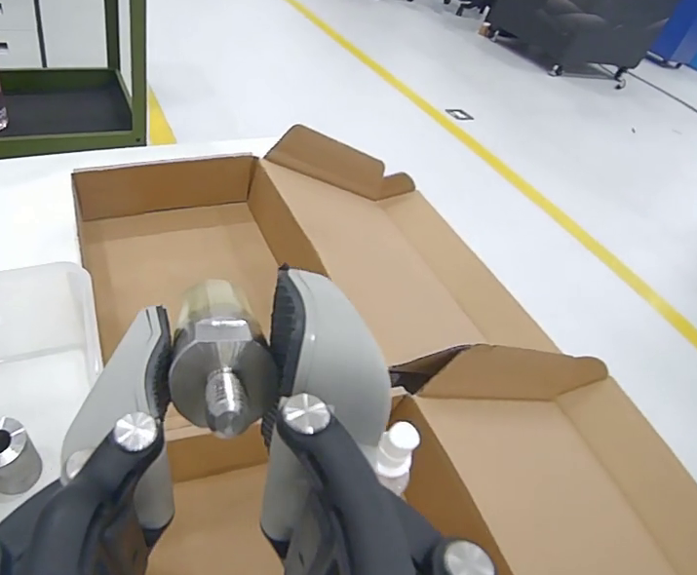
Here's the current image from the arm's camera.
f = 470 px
Operator: Quick one: depth of the spot at (266, 17), in feet? Return JSON.
Robot: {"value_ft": 9.8}
Operator: For this image, is the camera closer to the spot at (8, 114) or not, when compared with the spot at (284, 90)? Return JSON.
Robot: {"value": true}
Operator: Figure out whether the spot at (484, 195) or the spot at (65, 572) is nearer the camera. Return JSON.
Robot: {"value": "spot at (65, 572)"}
Operator: Identify whichever of the spot at (615, 524) and the spot at (353, 132) lies farther from the camera. Return JSON.
Robot: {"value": "spot at (353, 132)"}
Operator: What's the as-the-crow-flies distance from the spot at (8, 114) to the spot at (266, 17), in feet? Return JSON.
Robot: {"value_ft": 8.1}
